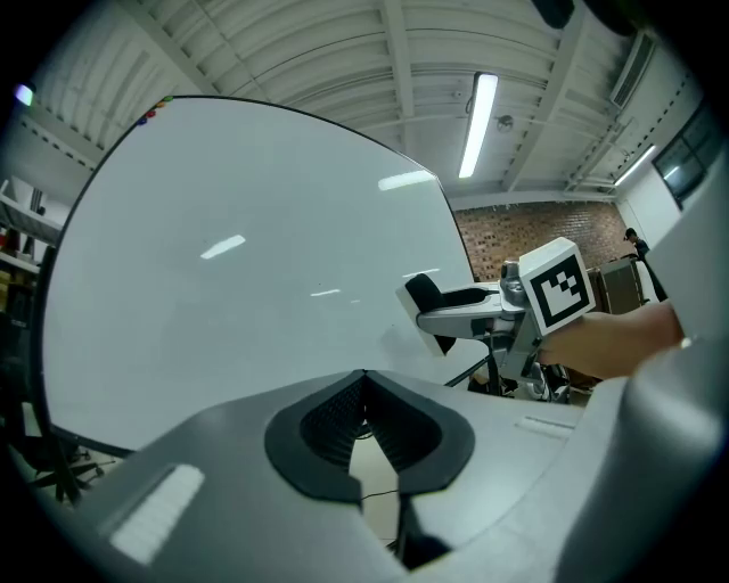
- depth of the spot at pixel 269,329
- 23.8 cm
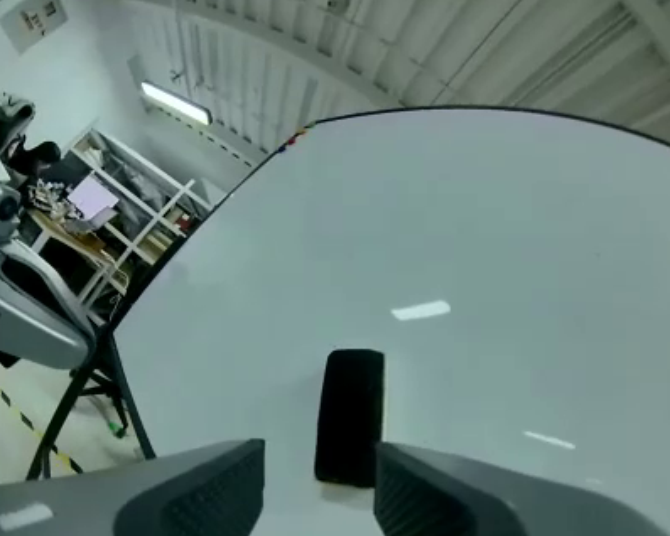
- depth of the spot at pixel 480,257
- 27.2 cm
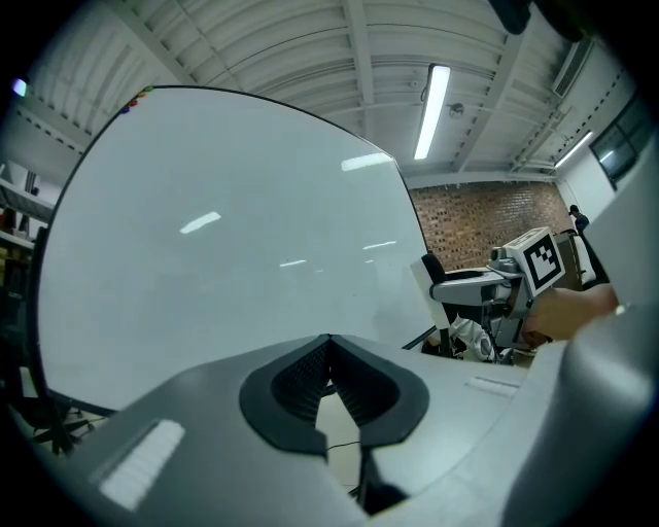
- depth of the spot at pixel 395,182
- 68.7 cm
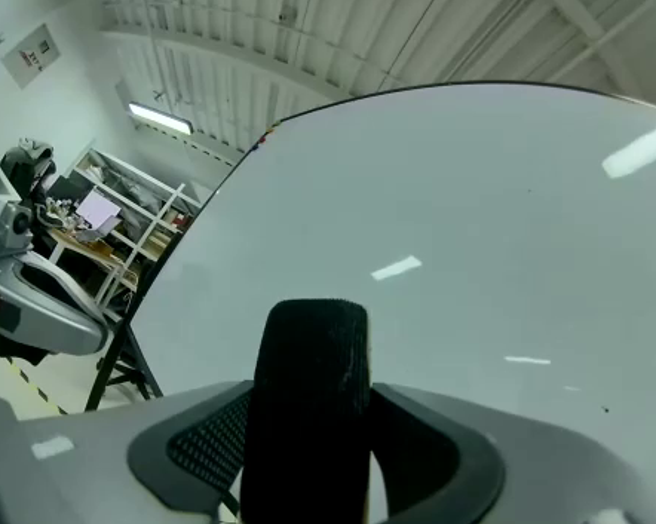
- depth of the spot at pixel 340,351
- 9.4 cm
